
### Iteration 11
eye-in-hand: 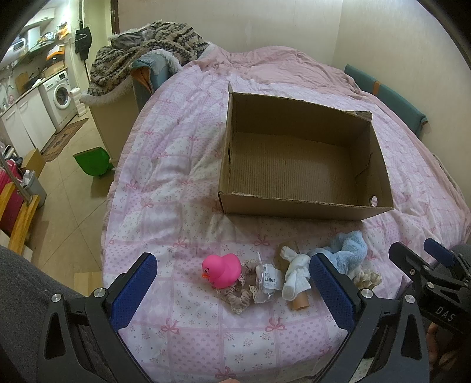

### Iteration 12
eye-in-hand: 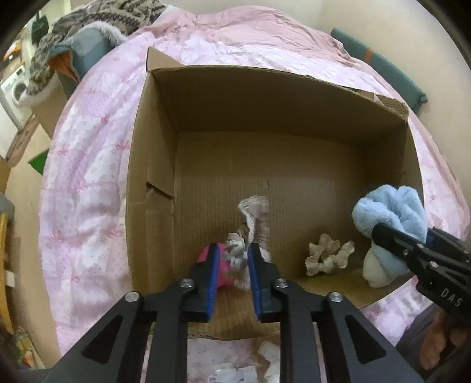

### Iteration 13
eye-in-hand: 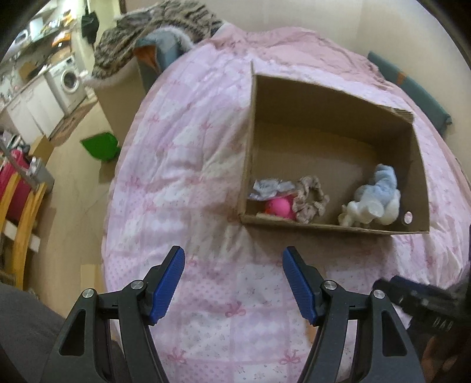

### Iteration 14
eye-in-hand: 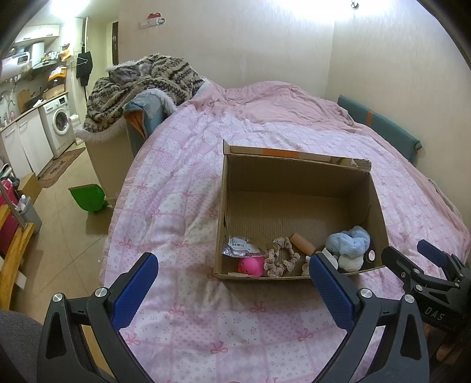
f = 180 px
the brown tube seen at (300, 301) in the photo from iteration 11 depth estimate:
199 millimetres
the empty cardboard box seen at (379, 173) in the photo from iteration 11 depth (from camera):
249 millimetres
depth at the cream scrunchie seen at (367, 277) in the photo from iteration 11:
186 millimetres
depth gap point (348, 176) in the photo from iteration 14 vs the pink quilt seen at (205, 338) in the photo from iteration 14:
97 millimetres
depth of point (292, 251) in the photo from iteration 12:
194 millimetres
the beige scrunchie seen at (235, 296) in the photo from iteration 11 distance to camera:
202 millimetres
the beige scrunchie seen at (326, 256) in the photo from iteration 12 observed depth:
183 millimetres
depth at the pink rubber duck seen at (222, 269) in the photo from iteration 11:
207 millimetres
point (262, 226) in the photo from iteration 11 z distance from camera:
286 millimetres
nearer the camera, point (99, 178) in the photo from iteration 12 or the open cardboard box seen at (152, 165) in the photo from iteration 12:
the open cardboard box seen at (152, 165) in the photo from iteration 12
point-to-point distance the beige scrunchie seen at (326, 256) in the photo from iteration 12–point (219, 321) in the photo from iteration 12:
142 millimetres
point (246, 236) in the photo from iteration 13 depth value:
237 millimetres
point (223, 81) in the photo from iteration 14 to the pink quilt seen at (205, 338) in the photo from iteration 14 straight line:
1784 millimetres
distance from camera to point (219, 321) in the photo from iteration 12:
105 millimetres
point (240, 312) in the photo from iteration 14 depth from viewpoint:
234 millimetres
